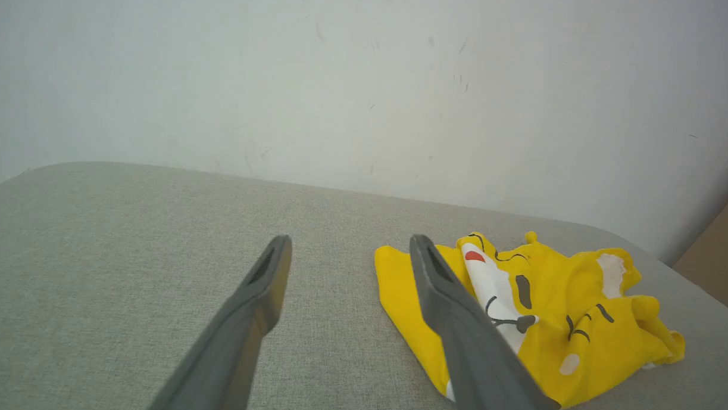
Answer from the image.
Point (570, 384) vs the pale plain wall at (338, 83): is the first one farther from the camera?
No.
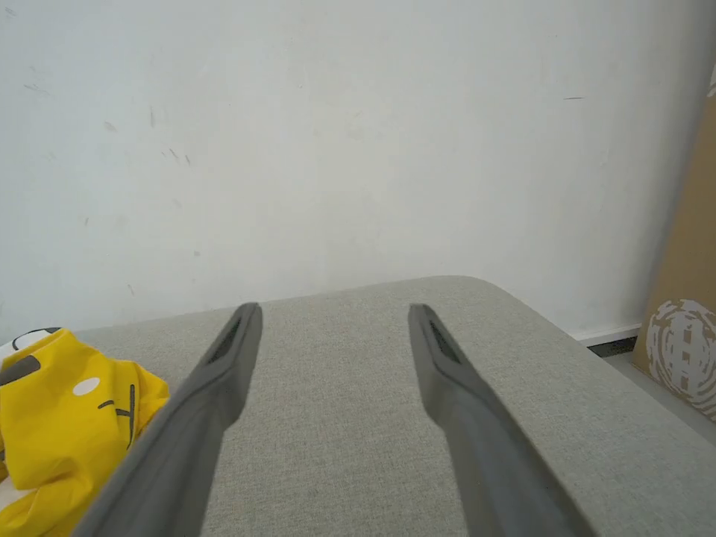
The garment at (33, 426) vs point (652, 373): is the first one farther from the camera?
No.
